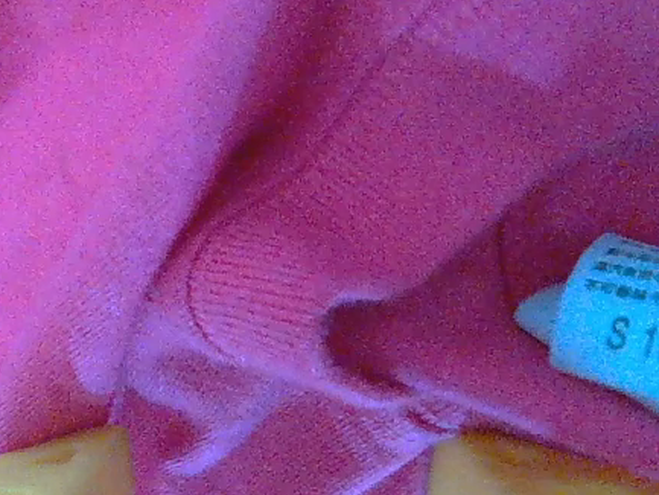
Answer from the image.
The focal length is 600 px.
Query: camera to the spot at pixel (557,226) distance pls
A: 17.1 cm
B: 36.4 cm
C: 3.8 cm
D: 8.1 cm
Result: D
Query: I want to know how far the spot at pixel (501,326) is from the spot at pixel (402,352).
A: 1.4 cm
B: 2.7 cm
Result: A
Query: Please report the distance between the lens and the spot at pixel (402,352).
A: 5.0 cm
B: 21.8 cm
C: 13.4 cm
D: 8.2 cm
Result: D
Query: Guess how far the spot at pixel (547,81) is from the lens.
A: 7.7 cm
B: 1.7 cm
C: 3.6 cm
Result: A
Query: distance from camera to the spot at pixel (568,145)?
A: 3.5 cm
B: 7.7 cm
C: 1.6 cm
Result: B
Query: For this image, determine the depth of the spot at pixel (309,428).
A: 18.0 cm
B: 9.2 cm
Result: B
